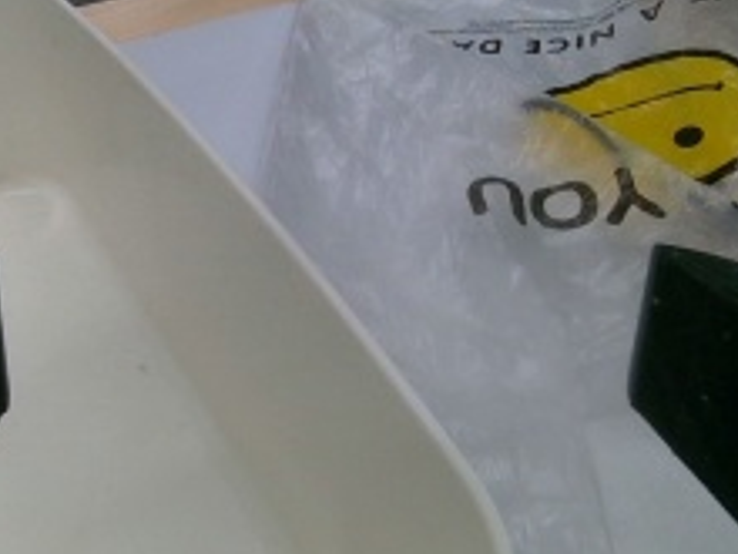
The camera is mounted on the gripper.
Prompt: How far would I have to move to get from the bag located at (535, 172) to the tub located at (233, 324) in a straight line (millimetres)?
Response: approx 198 millimetres

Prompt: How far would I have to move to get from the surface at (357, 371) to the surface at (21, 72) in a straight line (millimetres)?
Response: approx 192 millimetres

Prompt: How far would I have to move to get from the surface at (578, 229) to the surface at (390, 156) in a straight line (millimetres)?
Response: approx 89 millimetres

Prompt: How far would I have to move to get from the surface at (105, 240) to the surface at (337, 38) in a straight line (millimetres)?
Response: approx 200 millimetres

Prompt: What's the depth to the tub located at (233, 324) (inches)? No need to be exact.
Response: It's about 8 inches away.

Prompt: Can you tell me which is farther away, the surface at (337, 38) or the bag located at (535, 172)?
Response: That's the surface at (337, 38).

